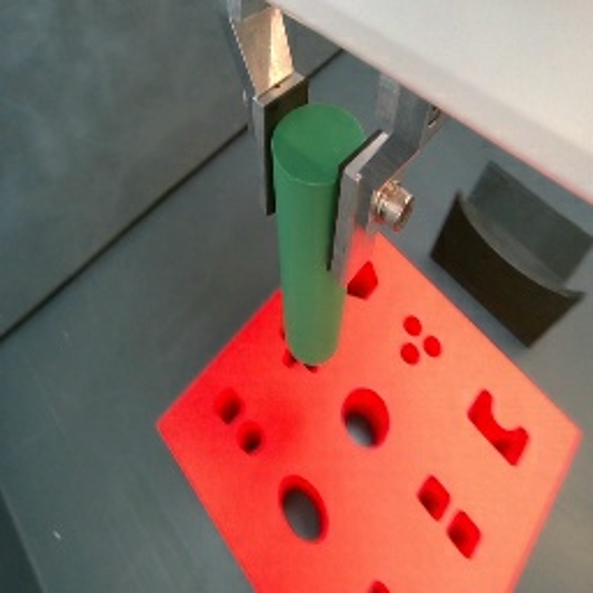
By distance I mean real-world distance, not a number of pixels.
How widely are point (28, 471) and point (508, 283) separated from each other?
0.438m

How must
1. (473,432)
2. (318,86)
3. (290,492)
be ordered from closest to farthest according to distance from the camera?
(473,432) < (290,492) < (318,86)

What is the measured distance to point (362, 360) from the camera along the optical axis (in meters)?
0.291

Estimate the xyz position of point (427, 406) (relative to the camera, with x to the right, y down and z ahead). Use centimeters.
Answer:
(10.5, 6.2, 27.7)

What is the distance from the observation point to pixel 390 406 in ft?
0.907

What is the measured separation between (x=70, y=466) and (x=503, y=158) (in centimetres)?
52.9

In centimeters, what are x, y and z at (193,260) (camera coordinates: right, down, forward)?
(-10.2, -3.1, 38.4)

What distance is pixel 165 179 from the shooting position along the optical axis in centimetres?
40.7

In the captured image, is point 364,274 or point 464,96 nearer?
point 464,96

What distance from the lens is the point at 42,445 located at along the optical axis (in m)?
0.311

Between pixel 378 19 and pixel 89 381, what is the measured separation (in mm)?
347

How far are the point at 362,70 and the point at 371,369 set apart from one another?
1.167 ft

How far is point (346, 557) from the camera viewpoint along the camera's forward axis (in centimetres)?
23.8

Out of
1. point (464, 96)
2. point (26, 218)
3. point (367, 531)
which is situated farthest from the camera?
point (26, 218)

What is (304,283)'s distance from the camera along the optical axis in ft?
0.500

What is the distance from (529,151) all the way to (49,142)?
40.4cm

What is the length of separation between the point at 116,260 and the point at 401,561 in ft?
1.104

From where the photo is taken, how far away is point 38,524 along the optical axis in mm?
288

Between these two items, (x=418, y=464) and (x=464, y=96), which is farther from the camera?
(x=418, y=464)

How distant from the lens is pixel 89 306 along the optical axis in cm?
36.3

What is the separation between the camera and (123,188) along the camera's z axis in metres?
0.386

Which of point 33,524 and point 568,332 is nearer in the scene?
point 33,524

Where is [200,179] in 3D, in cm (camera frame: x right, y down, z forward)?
(-10.5, -10.6, 42.6)
